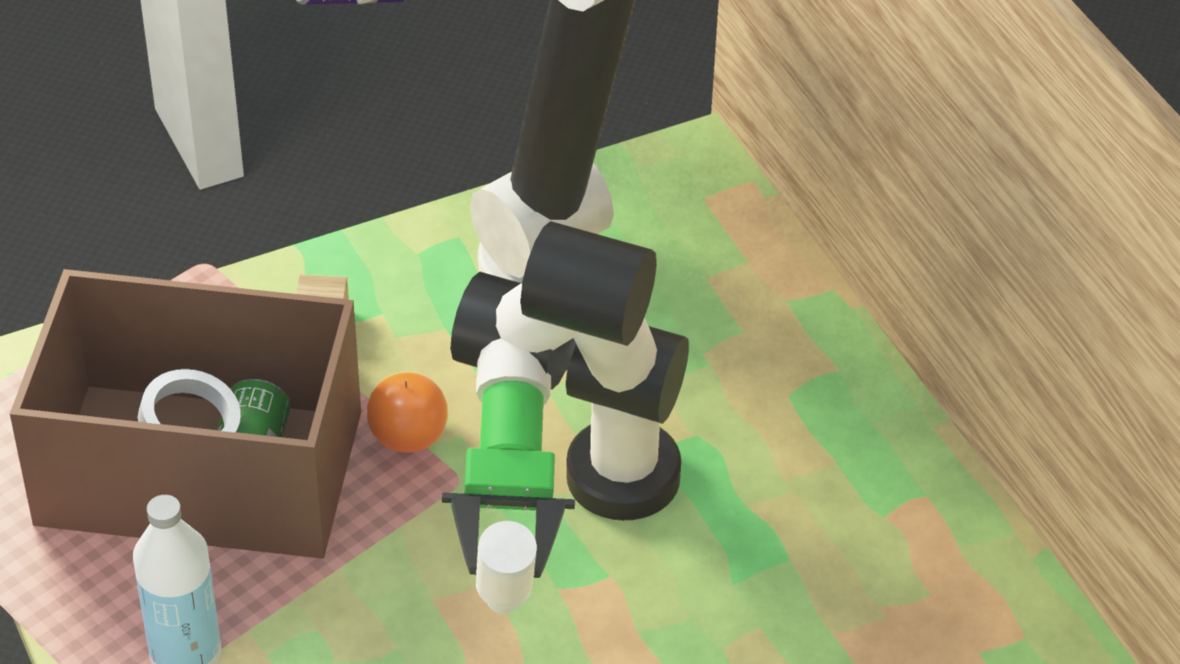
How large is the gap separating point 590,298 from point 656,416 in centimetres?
28.6

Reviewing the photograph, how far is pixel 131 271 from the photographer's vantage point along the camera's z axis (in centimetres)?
425.5

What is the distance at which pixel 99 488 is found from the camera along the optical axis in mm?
2666

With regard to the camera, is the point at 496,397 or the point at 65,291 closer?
the point at 496,397

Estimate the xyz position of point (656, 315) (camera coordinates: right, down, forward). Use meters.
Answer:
(0.072, -0.018, 2.944)

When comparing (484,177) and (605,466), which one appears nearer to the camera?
(605,466)

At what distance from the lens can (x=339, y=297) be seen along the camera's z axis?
9.456 feet

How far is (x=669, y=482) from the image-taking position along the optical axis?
2.73m

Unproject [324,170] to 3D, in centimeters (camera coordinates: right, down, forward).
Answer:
(-43.8, -26.6, 442.4)

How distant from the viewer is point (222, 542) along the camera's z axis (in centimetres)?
270.3

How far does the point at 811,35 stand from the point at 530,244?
1.227 feet

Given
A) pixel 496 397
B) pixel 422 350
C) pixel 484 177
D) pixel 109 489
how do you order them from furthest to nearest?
pixel 484 177, pixel 422 350, pixel 109 489, pixel 496 397

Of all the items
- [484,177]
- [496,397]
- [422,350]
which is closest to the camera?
[496,397]

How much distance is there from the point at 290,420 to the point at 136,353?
175 mm

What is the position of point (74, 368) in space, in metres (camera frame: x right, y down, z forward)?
(-0.535, 0.038, 2.789)

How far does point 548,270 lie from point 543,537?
0.805ft

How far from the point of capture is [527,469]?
2.45 m

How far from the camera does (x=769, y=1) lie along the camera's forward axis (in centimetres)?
293.8

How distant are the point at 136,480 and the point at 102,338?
210 millimetres

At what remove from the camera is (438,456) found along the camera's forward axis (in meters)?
2.80

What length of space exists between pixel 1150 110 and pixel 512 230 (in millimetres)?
806

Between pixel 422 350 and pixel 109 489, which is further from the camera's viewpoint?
pixel 422 350

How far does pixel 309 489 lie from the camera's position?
2625mm
